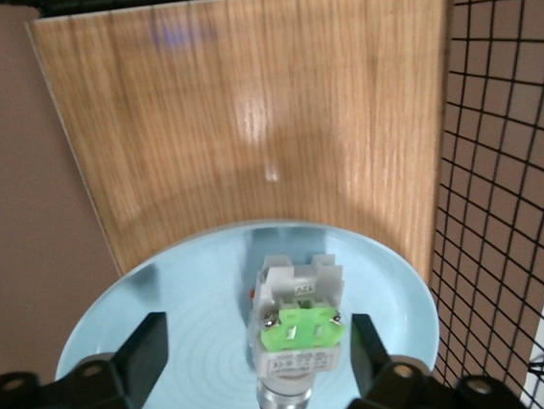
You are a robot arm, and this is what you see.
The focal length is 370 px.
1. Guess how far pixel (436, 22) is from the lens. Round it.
0.14 meters
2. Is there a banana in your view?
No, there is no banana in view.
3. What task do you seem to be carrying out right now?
I seem to be reaching for, or placing, a small grey and green device on a light blue dish.
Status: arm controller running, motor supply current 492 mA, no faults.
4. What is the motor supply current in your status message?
The motor supply current is 492 mA.
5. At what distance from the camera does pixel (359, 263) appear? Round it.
0.17 meters
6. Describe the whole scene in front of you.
A round light blue dish holds a small grey device with a bright green part and a shiny metal end. Behind it is a wood-grain panel on a brown surface, with black wire mesh on the right. Two black gripper fingers reach in from the bottom corners.
